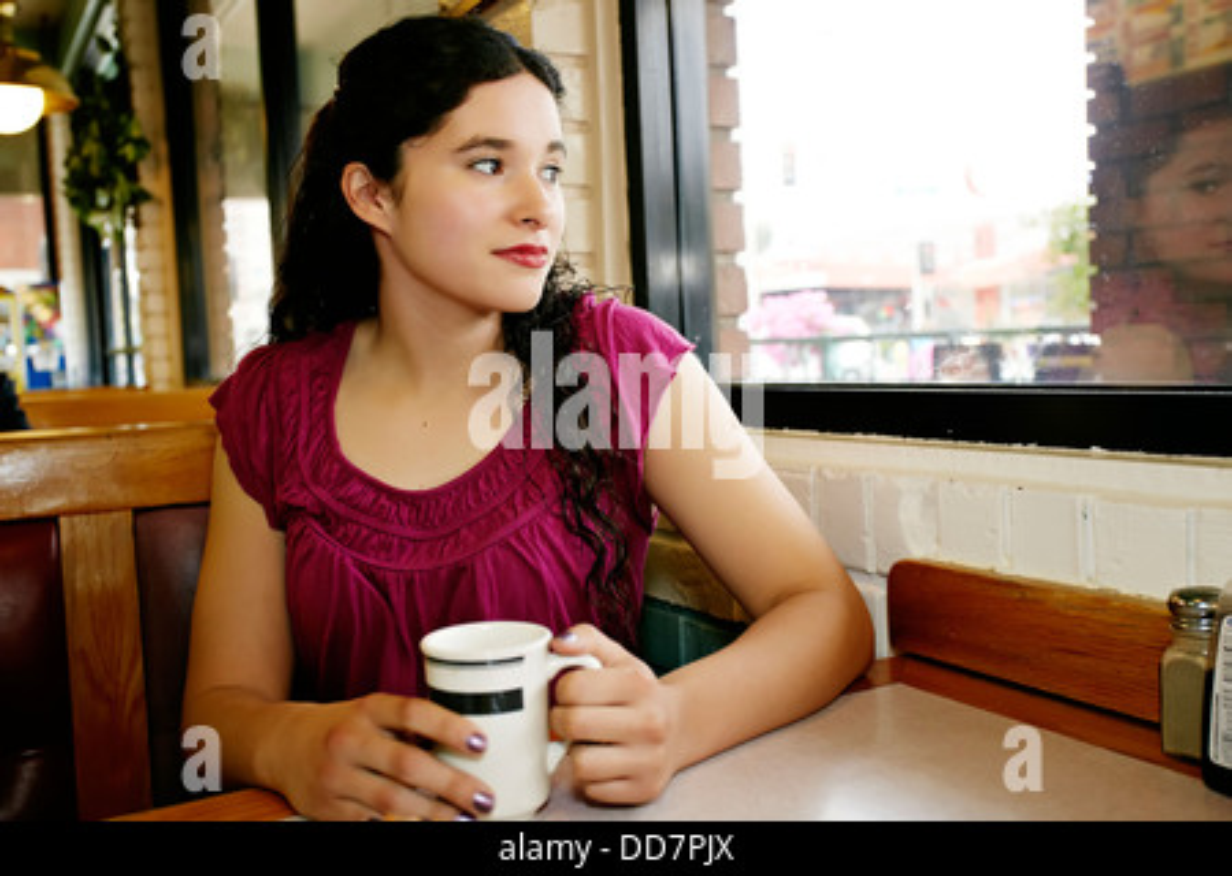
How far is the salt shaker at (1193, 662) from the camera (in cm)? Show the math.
Endpoints: (1197, 585), (1178, 758)
Actual size ≈ 13.3 cm
Size in pixels = √((1197 - 1178)² + (758 - 585)²) = 174 px
Focal length ≈ 1020 px
Distance from the camera = focal length · actual size / size in pixels = 1020 · 13.3 / 174 = 78.0 cm
